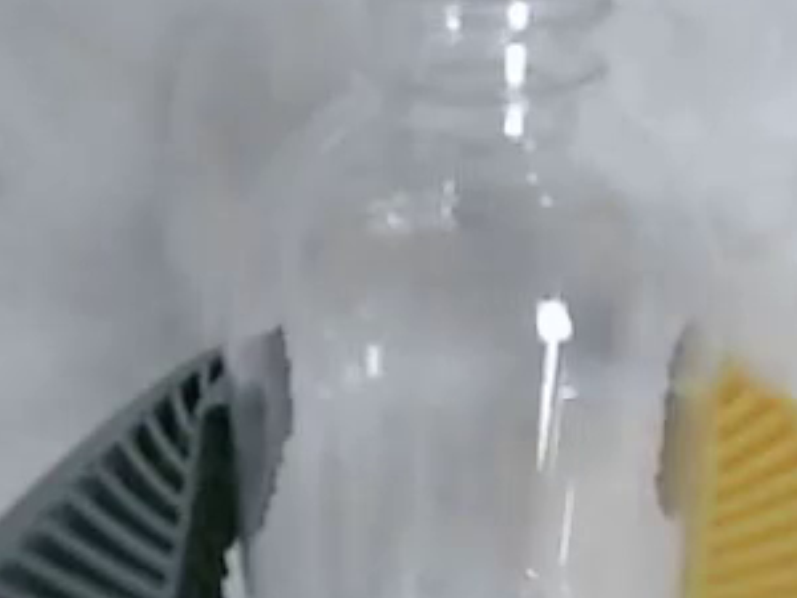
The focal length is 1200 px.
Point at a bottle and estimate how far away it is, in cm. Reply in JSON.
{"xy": [482, 285], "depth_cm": 13.3}
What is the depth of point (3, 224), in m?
0.125
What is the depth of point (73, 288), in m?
0.128
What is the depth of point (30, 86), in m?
0.120
